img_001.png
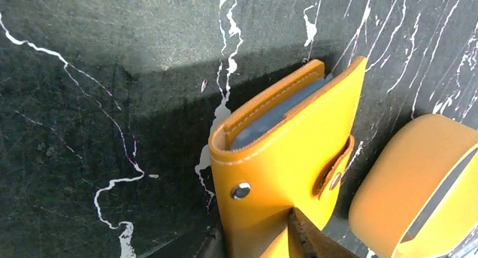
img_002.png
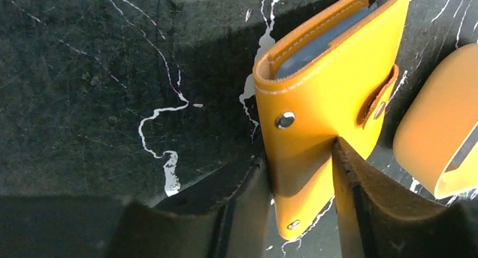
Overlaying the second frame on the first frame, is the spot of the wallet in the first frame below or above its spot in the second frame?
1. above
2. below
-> 2
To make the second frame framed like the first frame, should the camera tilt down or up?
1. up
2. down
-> 1
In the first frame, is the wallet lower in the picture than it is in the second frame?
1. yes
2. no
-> 1
